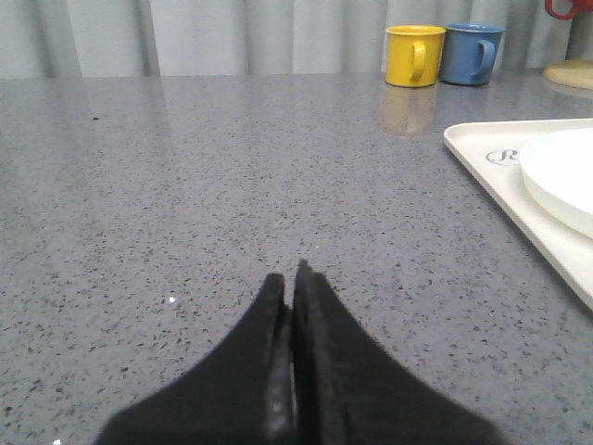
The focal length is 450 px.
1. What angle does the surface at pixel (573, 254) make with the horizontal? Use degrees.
0 deg
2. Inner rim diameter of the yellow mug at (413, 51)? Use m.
0.069 meters
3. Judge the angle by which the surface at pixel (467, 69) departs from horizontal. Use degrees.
85 deg
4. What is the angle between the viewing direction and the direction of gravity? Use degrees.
60 deg
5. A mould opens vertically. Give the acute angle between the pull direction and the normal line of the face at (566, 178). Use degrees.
5 deg
